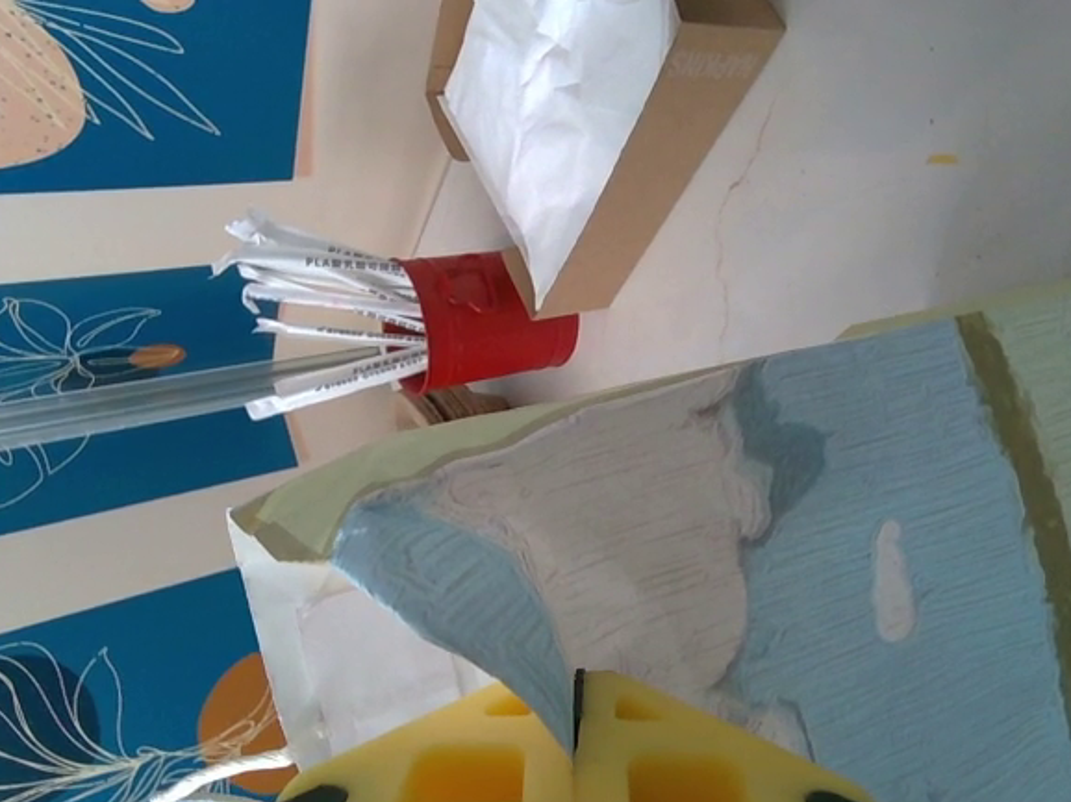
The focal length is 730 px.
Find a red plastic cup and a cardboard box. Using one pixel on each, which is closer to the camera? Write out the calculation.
Red plastic cup: pixel (484, 338), depth ≈ 48.6 cm
Cardboard box: pixel (727, 37), depth ≈ 30.8 cm
Compare the depths: 30.8 < 48.6
Closer: cardboard box
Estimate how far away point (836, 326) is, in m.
0.330
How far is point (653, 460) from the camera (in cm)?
12.3
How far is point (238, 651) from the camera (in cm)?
86.2
